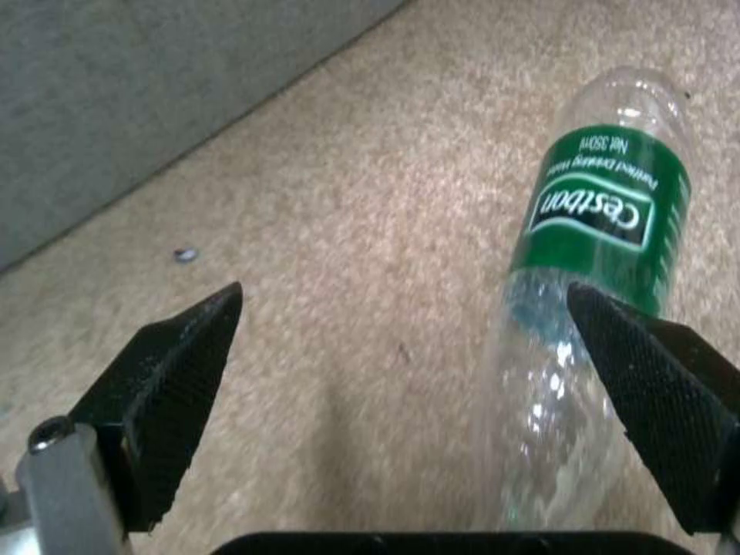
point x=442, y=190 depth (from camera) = 26.2 cm.
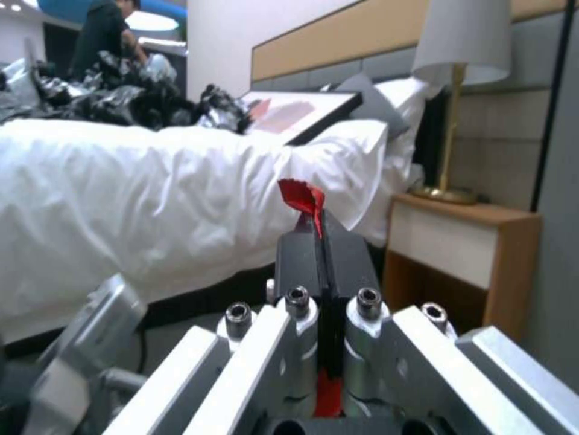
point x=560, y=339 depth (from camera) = 102.3 cm.
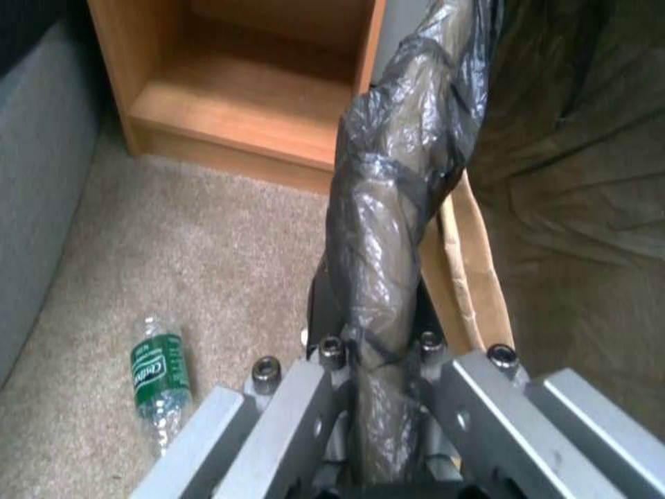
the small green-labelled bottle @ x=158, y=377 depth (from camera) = 40.9 cm.
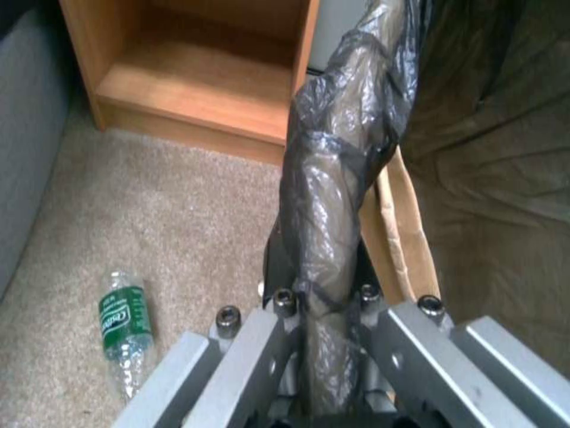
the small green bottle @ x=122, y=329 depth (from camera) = 39.9 cm.
